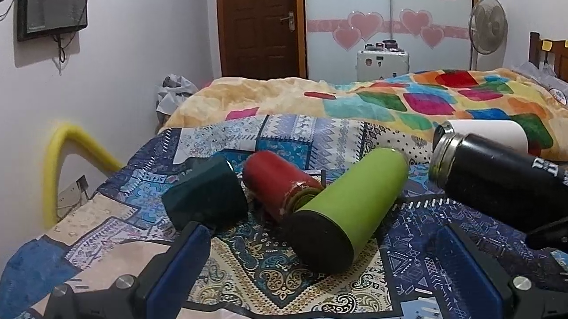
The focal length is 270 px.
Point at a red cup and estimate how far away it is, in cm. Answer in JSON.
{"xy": [279, 185], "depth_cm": 27.2}
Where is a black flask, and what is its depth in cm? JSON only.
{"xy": [500, 180], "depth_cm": 17.3}
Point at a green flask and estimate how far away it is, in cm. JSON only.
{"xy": [350, 203], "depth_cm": 22.4}
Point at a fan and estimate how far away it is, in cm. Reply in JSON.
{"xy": [489, 26], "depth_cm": 148.8}
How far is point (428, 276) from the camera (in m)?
0.204
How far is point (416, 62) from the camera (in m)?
2.107
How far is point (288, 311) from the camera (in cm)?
18.1
